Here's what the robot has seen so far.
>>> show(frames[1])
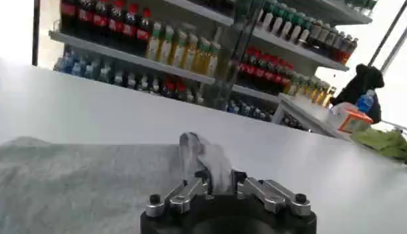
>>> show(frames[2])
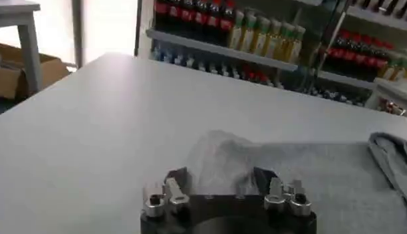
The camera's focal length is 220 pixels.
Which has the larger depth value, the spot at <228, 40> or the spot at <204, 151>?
the spot at <228, 40>
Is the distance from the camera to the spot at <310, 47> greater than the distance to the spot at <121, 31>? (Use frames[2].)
no
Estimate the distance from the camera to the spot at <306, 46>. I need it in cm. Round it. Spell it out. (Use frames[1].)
one hundred fifty-four centimetres
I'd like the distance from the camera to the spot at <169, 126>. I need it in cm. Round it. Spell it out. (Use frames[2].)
thirty-one centimetres
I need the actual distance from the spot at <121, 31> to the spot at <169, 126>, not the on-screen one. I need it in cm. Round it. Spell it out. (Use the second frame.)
one hundred seventy-six centimetres
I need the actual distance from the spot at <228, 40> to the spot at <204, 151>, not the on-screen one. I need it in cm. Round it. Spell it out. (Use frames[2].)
one hundred twelve centimetres
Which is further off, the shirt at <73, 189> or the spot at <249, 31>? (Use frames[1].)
the spot at <249, 31>
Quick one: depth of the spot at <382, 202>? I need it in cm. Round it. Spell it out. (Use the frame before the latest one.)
forty-four centimetres
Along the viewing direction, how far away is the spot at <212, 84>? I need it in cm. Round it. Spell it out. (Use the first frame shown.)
one hundred thirty-nine centimetres
